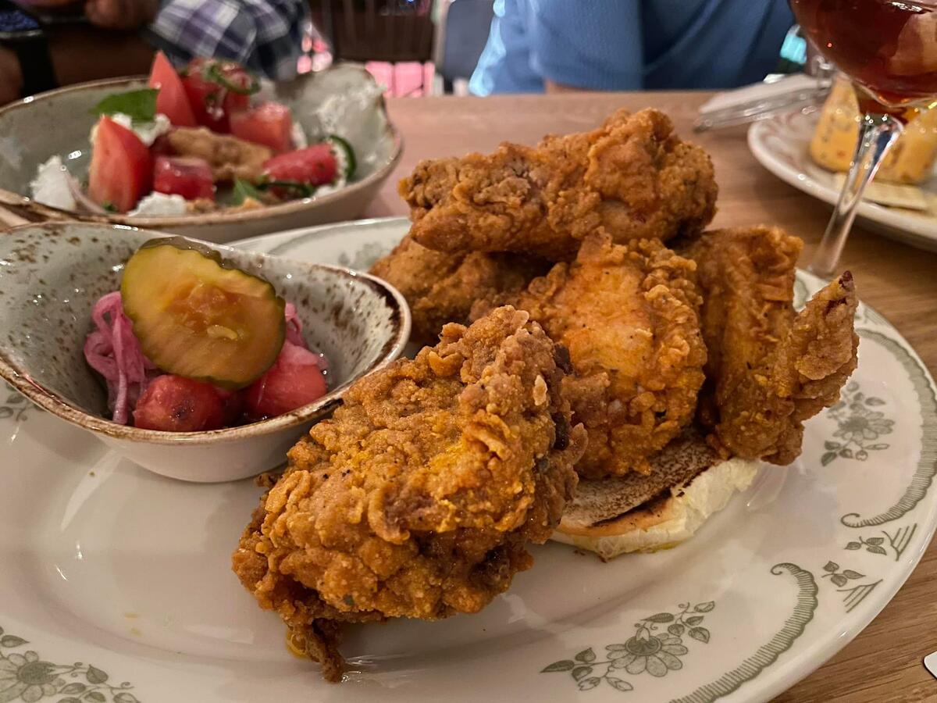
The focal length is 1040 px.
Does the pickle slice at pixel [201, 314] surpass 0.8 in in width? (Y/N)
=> Y
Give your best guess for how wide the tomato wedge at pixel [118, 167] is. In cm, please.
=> around 3.0 cm
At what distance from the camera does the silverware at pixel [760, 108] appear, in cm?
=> around 62.8 cm
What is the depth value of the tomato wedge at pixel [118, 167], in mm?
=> around 509 mm
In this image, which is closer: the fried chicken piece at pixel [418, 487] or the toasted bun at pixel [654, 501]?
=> the fried chicken piece
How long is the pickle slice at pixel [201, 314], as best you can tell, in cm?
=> around 5.5 cm
